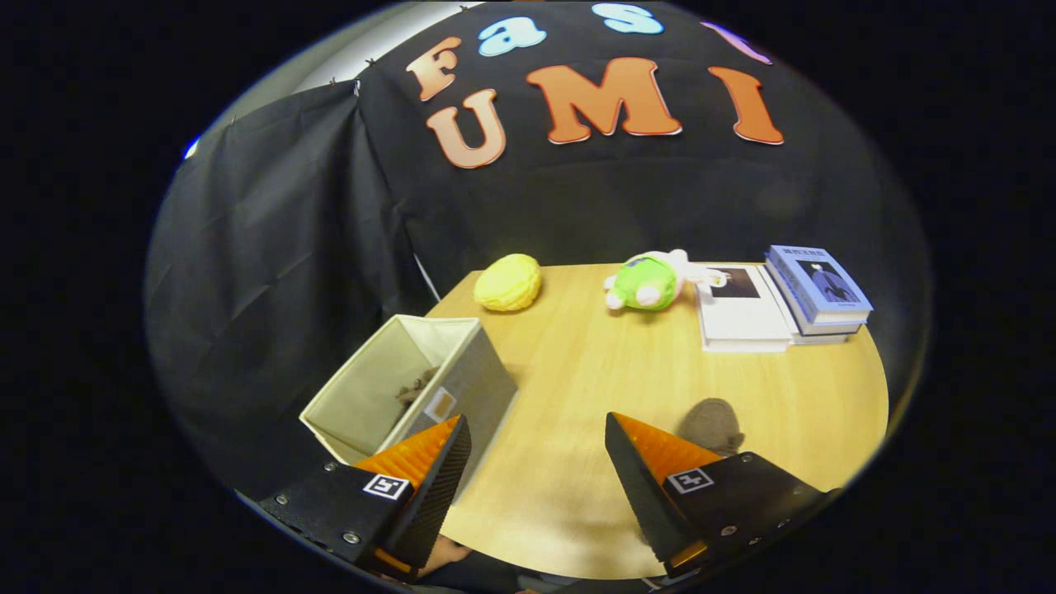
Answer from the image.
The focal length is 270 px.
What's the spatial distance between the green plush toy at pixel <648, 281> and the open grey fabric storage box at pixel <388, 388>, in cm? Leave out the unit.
46.4

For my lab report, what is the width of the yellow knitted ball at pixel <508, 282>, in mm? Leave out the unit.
151

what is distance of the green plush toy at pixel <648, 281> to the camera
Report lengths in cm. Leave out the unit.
42.4

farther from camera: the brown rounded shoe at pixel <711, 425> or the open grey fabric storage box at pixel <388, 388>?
open grey fabric storage box

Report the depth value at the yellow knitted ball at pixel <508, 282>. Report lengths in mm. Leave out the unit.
584

